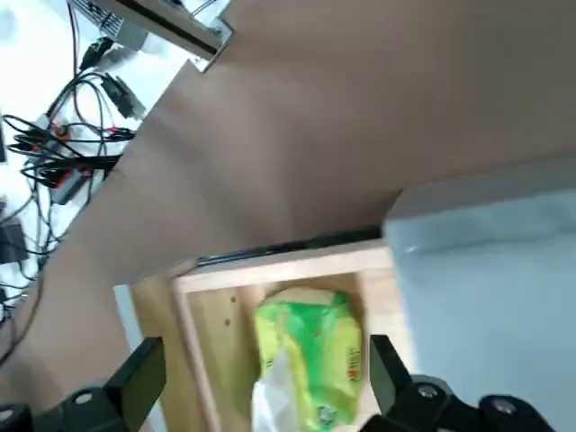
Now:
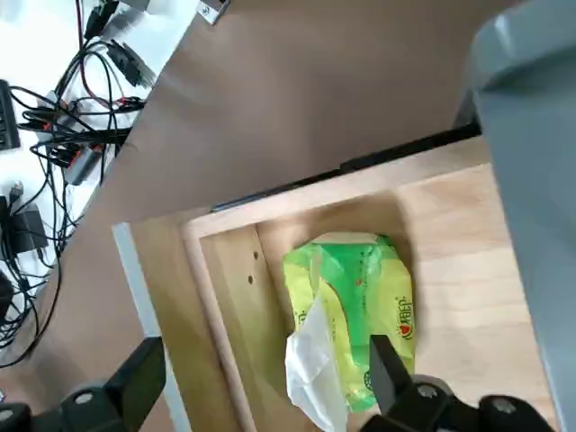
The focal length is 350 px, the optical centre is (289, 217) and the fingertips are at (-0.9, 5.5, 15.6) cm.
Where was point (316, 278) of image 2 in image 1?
[282, 331]
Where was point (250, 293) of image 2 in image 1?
[226, 335]
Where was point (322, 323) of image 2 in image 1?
[285, 368]
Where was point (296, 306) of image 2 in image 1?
[264, 354]
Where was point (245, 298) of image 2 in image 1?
[222, 341]
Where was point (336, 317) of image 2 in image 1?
[297, 363]
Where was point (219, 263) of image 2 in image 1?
[201, 311]
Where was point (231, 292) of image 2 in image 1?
[210, 337]
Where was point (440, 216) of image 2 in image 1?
[385, 281]
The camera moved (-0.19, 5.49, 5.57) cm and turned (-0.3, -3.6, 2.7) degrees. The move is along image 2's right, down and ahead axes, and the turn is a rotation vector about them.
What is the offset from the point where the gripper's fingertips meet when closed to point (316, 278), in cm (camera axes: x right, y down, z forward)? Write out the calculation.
Match in image 1: (282, 331)
Lens distortion: small
Without the rotation = (282, 331) rotated by (0.3, 3.6, -2.7) degrees = (309, 329)
Disparity in y = 329 − 278 = 51 px
Pixels from centre = 329 − 217 = 112 px
Depth = (focal length × move down − pixels from centre × move ahead) / disparity = (350 × 5.49 − 112 × 5.57) / 51 = (1921.5 − 623.84) / 51 = 1297.66 / 51 = 25.4 cm
Right of the camera = (x − centre x) × depth / focal length = (316 − 289) × 25.4 / 350 = 2.0 cm
Down from the camera = (y − centre y) × depth / focal length = (278 − 217) × 25.4 / 350 = 4.4 cm
Offset = (right, down, depth) − fingertips = (2.0, 4.4, 25.4) − (-0.9, 5.5, 15.6) = (2.9, -1.1, 9.8) cm
Is that point where the fingertips would close? no
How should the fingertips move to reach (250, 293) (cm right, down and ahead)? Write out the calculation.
Match in image 1: (226, 335)
Lens distortion: small
Without the rotation = (226, 335) rotated by (0.3, 3.6, -2.7) degrees = (254, 334)
Disparity in y = 334 − 293 = 41 px
Pixels from centre = 334 − 217 = 117 px
Depth = (focal length × move down − pixels from centre × move ahead) / disparity = (350 × 5.49 − 117 × 5.57) / 41 = (1921.5 − 651.69) / 41 = 1269.81 / 41 = 31.0 cm
Right of the camera = (x − centre x) × depth / focal length = (250 − 289) × 31.0 / 350 = -3.5 cm
Down from the camera = (y − centre y) × depth / focal length = (293 − 217) × 31.0 / 350 = 6.7 cm
Offset = (right, down, depth) − fingertips = (-3.5, 6.7, 31.0) − (-0.9, 5.5, 15.6) = (-2.6, 1.2, 15.4) cm
Is that point where the fingertips would close? no
